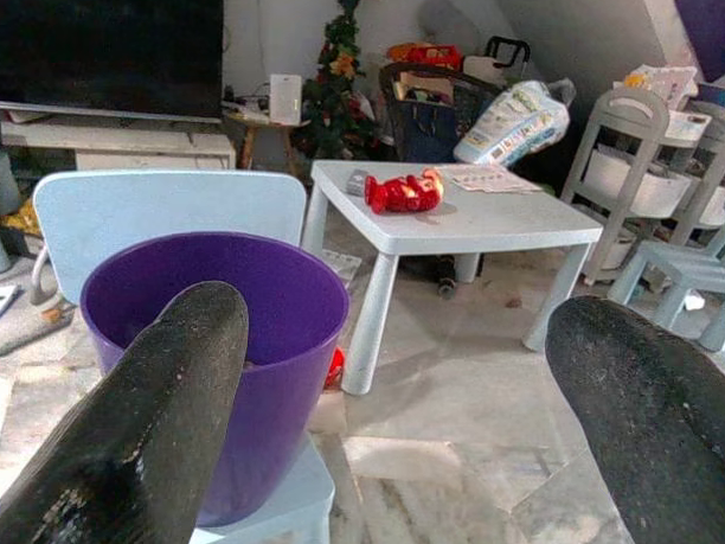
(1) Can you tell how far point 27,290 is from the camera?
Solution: 136.9 centimeters
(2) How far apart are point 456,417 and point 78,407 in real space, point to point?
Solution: 122.9 centimeters
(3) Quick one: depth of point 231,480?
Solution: 53.2 centimeters
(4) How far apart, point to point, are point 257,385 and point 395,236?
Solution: 62.5 centimeters
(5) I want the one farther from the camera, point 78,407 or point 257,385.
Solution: point 257,385
